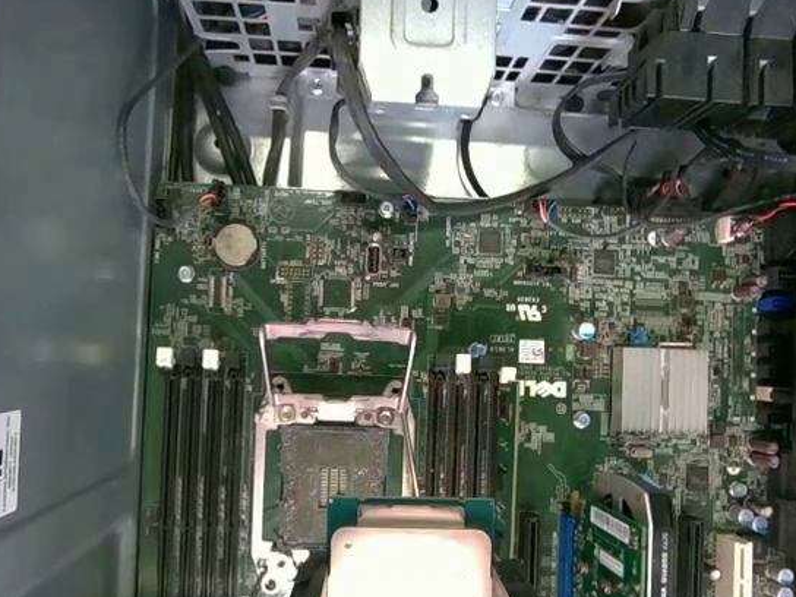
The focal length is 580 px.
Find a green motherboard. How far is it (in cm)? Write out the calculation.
Position in the image: (520, 312)
Opposite edges: (145, 412), (746, 431)
Size in pixels = √((746 - 145)² + (431 - 412)²) = 601 px
Actual size ≈ 29.7 cm
Depth = focal length · actual size / size in pixels = 580 · 29.7 / 601 = 28.7 cm
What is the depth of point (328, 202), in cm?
28.2
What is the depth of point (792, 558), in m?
0.283
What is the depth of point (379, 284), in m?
0.283
